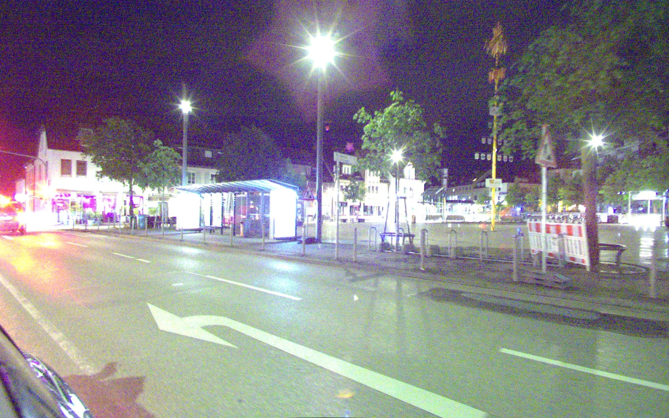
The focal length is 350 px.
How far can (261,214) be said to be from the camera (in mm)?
18709

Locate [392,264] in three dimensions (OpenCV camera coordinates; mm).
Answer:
(1668, 1448, 9151)

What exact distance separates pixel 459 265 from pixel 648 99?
17.8ft

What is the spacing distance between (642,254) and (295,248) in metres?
10.9

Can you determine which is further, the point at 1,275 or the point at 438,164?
the point at 438,164

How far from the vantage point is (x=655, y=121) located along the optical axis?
7.83 metres

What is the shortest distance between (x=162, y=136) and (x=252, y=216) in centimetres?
2918

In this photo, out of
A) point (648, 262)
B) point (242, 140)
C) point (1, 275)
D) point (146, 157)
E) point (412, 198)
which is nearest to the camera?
point (1, 275)

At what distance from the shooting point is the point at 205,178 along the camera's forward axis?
135 ft

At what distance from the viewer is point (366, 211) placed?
213 feet

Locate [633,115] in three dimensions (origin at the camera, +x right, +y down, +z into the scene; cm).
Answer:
(693, -205, 792)

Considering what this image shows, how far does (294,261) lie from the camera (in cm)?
1011

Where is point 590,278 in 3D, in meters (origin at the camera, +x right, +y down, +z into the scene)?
(5.28, 1.38, 7.04)

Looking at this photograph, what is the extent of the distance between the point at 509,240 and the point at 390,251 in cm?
811

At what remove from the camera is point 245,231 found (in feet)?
56.2

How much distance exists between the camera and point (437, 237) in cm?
1779

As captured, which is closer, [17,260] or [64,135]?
[17,260]

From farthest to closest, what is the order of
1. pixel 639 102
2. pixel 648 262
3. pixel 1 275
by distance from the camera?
pixel 648 262 > pixel 639 102 > pixel 1 275

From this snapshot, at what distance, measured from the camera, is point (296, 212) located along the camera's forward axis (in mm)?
15492

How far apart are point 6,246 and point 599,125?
21.1 meters

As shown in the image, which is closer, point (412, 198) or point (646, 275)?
point (646, 275)

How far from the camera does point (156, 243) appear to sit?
52.1 ft

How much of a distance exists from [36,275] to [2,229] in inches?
608
